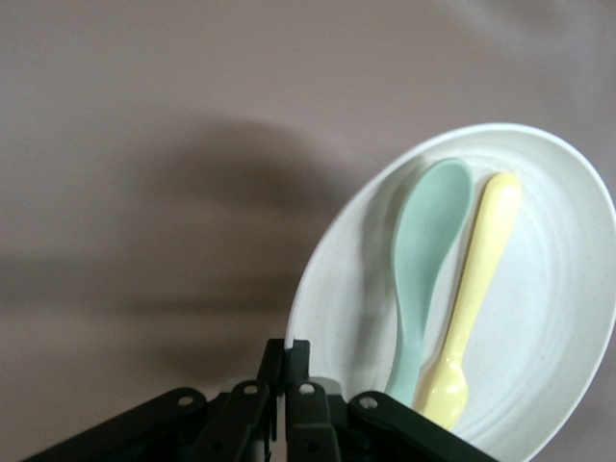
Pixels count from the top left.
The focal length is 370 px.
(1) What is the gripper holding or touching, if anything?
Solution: It's at the plate's rim, possibly gripping it
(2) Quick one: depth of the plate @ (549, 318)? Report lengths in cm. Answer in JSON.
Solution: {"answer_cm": 21.1}
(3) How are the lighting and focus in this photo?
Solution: The light is dim and uneven with soft shadows on the surface, and the image is slightly soft.
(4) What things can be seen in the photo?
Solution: A white plate, a pale green spoon, a yellow utensil and a black gripper
